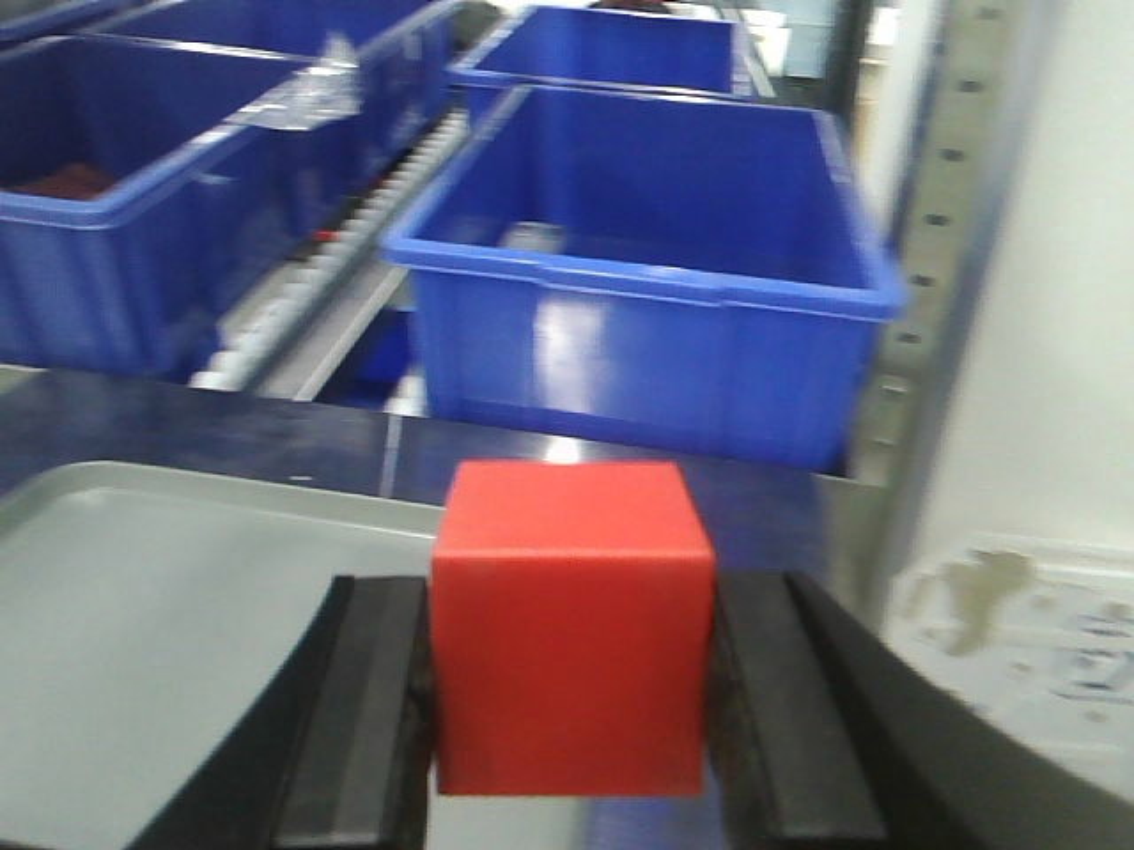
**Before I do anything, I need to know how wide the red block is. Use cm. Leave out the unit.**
3.4

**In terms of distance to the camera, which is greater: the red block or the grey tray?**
grey tray

